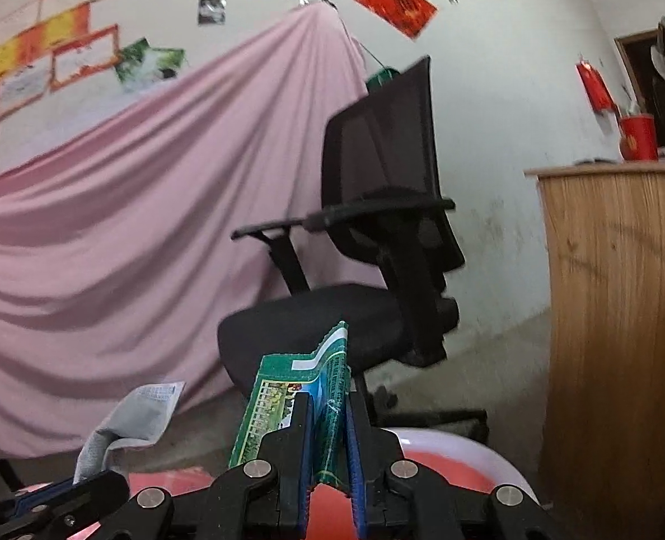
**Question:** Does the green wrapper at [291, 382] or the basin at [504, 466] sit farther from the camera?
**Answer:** basin

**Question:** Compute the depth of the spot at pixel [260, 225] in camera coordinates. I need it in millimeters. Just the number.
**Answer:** 891

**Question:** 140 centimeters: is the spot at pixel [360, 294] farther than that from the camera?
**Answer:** Nope.

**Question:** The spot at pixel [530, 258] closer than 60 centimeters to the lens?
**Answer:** Nope.

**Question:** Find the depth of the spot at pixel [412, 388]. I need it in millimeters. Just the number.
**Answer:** 1212

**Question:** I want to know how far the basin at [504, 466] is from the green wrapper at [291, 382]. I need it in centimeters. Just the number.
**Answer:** 21.1

